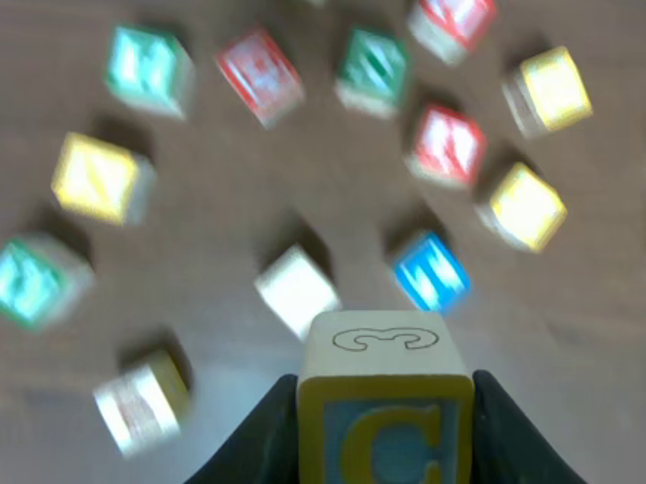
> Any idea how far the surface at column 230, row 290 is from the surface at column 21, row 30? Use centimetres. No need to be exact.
17 cm
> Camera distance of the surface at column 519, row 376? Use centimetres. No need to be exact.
29 cm
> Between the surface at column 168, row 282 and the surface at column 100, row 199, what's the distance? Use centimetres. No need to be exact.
6 cm
